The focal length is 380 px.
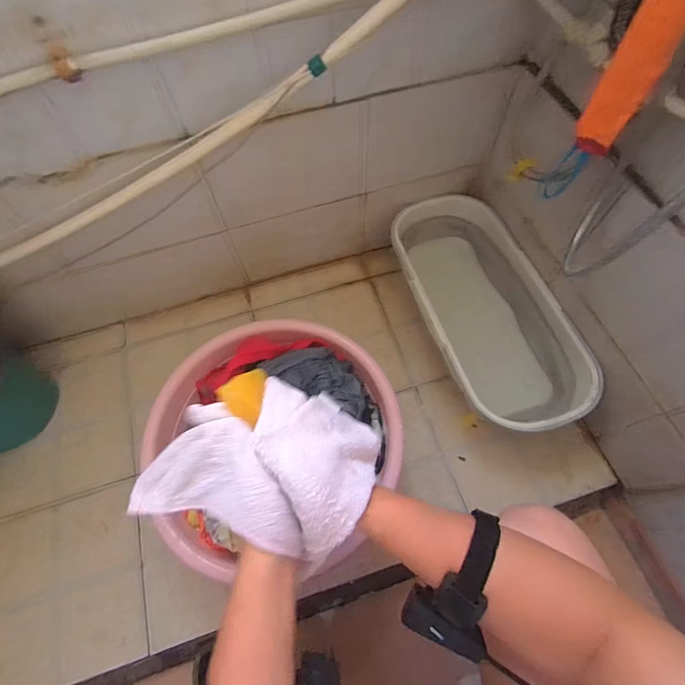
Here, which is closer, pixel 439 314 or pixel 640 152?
pixel 640 152

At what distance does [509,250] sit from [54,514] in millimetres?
1047

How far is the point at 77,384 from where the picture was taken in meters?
0.824

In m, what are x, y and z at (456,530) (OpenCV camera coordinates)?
(0.097, 0.159, 0.322)

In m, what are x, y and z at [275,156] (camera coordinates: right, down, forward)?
(-0.120, -0.335, 0.685)

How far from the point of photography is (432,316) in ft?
2.399

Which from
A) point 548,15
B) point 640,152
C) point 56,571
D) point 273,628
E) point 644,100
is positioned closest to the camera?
point 273,628

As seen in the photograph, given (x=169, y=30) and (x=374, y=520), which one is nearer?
(x=374, y=520)

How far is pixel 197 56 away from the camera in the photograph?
51.3 centimetres

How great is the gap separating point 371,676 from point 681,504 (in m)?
0.601

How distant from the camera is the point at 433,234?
865mm

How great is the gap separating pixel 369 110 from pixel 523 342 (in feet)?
1.769

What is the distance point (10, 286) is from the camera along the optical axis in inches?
26.55

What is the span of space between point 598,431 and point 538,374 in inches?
6.01

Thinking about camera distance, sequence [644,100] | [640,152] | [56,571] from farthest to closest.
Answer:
1. [56,571]
2. [640,152]
3. [644,100]

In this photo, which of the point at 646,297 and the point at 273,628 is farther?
the point at 646,297

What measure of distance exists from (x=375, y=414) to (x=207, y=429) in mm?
359

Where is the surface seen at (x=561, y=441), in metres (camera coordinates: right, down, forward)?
(0.453, 0.204, 0.787)

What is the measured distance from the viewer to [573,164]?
0.561m

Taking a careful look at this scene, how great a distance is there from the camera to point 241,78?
1.792ft

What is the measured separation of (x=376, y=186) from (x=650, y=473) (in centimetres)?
73.4

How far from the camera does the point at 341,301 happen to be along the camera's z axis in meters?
0.912

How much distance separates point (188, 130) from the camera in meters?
0.581
